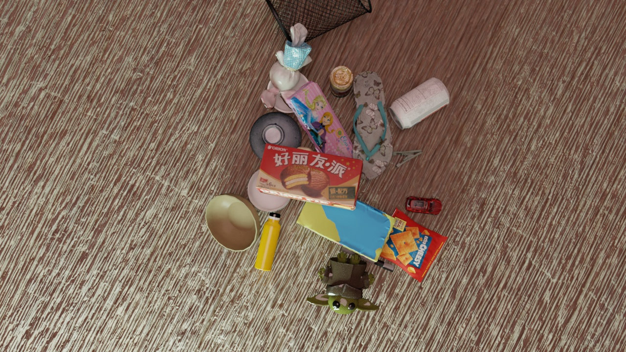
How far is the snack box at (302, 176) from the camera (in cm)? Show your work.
Edge pixels: (259, 167), (359, 185)
True size ≈ 23.8 cm
Size in pixels = √((359 − 259)² + (185 − 167)²) = 102 px
Focal length ≈ 450 px
Depth = focal length × true size ÷ size in pixels = 450 × 23.8 ÷ 102 = 105.0 cm
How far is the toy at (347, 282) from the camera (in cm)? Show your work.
Edge pixels: (308, 301), (371, 302)
True size ≈ 15.5 cm
Size in pixels = √((371 − 308)² + (302 − 301)²) = 63 px
Depth = focal length × true size ÷ size in pixels = 450 × 15.5 ÷ 63 = 110.7 cm
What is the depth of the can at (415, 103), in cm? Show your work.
Edge pixels: (393, 120), (446, 87)
True size ≈ 15.5 cm
Size in pixels = √((446 − 393)² + (120 − 87)²) = 62 px
Depth = focal length × true size ÷ size in pixels = 450 × 15.5 ÷ 62 = 112.5 cm
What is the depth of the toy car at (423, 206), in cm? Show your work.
Edge pixels: (405, 203), (442, 207)
True size ≈ 9.3 cm
Size in pixels = √((442 − 405)² + (207 − 203)²) = 37 px
Depth = focal length × true size ÷ size in pixels = 450 × 9.3 ÷ 37 = 113.1 cm
